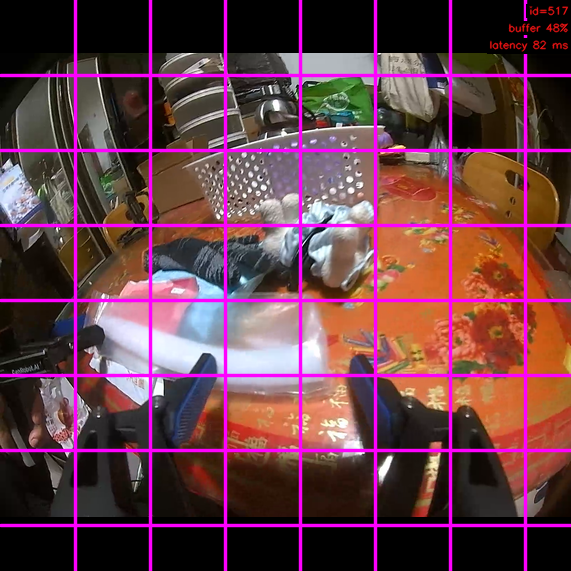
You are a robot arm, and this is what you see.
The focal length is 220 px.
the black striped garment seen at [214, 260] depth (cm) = 17
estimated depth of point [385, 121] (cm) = 79
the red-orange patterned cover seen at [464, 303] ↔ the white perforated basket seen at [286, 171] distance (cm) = 25
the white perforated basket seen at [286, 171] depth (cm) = 24
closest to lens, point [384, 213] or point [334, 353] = point [334, 353]
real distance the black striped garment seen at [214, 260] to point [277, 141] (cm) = 17
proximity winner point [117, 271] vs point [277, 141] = point [277, 141]
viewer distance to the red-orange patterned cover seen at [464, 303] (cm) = 14
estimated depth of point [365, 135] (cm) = 18
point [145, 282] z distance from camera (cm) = 21
